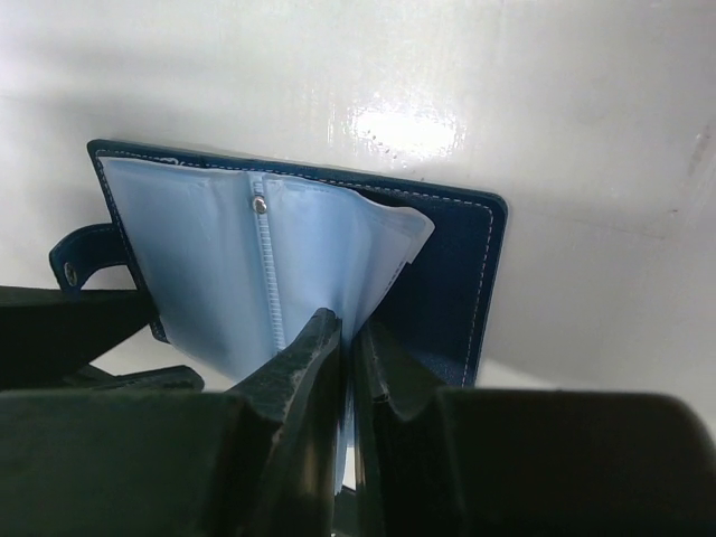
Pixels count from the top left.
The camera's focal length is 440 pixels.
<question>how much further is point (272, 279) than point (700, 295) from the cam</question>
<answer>5.1 centimeters, approximately.</answer>
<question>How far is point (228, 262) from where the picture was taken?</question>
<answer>Roughly 16.3 centimeters.</answer>
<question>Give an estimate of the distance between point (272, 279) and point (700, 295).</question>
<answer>~12.7 centimeters</answer>
